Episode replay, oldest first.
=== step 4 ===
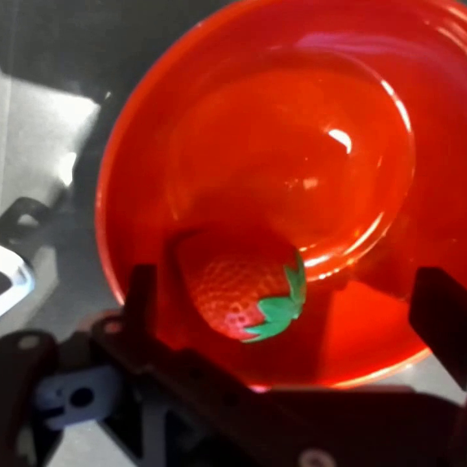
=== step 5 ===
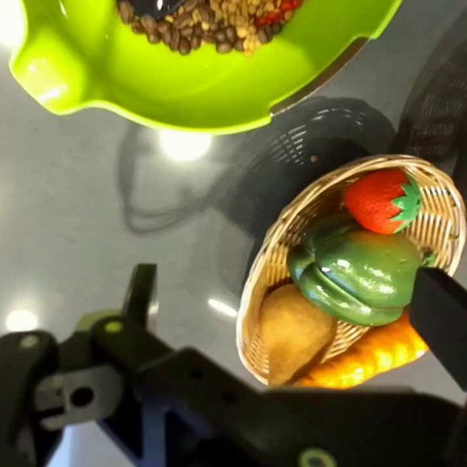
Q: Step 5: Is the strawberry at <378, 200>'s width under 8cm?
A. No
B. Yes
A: B.
